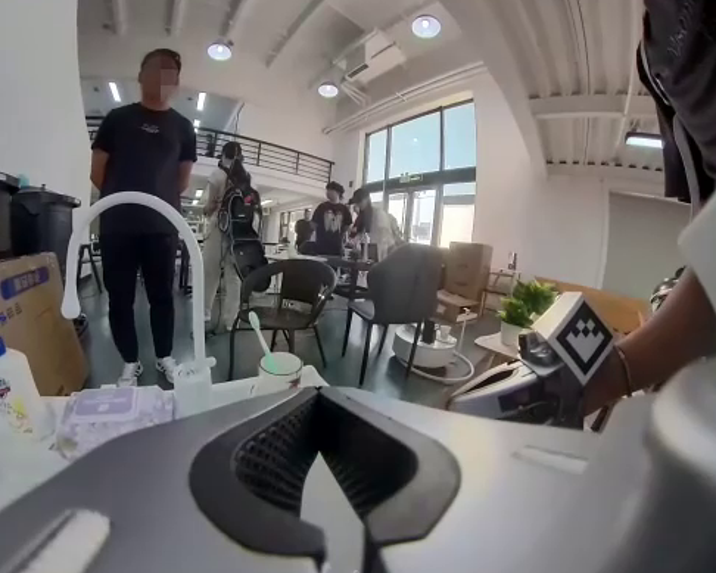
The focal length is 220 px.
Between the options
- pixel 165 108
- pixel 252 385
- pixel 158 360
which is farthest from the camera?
pixel 158 360

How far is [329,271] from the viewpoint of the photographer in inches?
48.21

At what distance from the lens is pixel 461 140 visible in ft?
13.928

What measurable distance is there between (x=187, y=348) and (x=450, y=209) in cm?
515.4

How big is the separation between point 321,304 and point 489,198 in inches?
163.24

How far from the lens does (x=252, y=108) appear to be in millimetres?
4490

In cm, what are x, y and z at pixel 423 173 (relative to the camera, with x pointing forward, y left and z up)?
(502.7, -164.0, 270.9)

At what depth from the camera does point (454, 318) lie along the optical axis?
2.817 metres

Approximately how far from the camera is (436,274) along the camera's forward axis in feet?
3.812

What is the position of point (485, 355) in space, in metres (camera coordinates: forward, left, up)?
(1.890, -1.163, -0.619)

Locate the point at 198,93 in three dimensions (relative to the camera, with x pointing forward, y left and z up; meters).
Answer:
(3.651, 3.873, 5.037)

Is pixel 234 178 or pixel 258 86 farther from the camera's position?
pixel 258 86

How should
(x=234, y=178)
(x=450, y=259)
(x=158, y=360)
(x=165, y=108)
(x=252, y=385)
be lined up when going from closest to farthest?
(x=252, y=385)
(x=165, y=108)
(x=158, y=360)
(x=234, y=178)
(x=450, y=259)

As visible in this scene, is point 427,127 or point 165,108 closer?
point 165,108

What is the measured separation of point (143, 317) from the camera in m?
1.440

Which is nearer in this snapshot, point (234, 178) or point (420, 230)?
point (234, 178)

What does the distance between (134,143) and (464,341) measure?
2.854m

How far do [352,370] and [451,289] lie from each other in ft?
8.790

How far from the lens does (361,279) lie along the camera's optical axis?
2.280m

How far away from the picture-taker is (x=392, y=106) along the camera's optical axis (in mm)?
4858

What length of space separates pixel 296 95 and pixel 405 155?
361.1cm

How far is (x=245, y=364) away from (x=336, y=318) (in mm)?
1234

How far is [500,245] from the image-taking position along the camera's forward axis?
12.077ft
